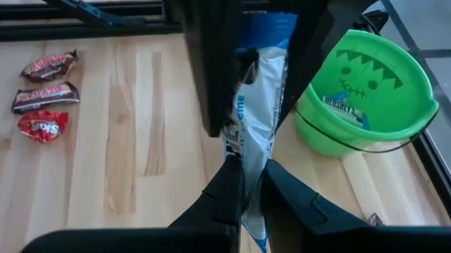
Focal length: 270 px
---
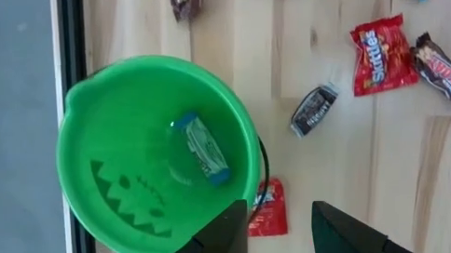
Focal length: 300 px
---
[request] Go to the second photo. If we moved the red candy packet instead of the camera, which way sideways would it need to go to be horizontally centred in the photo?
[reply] Left.
